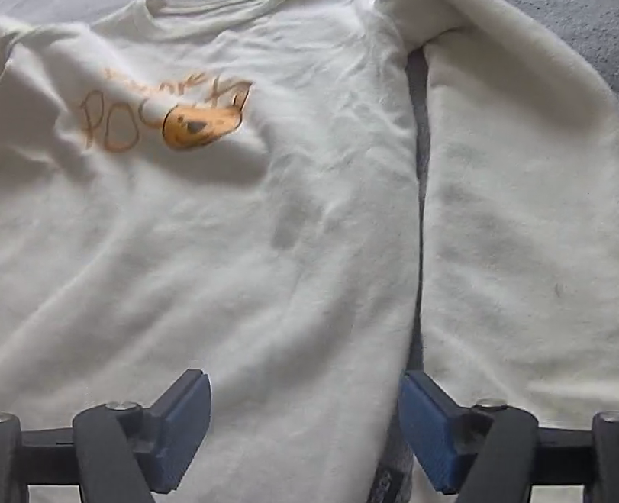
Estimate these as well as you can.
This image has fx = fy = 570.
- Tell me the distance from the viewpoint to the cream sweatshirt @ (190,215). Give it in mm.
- 274 millimetres
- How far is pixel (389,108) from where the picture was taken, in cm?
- 27.9 centimetres
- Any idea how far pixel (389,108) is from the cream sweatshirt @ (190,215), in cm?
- 11.3 centimetres
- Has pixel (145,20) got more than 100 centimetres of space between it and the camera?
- no
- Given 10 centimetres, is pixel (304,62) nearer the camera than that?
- no
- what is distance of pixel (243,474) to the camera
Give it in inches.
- 7.1 inches
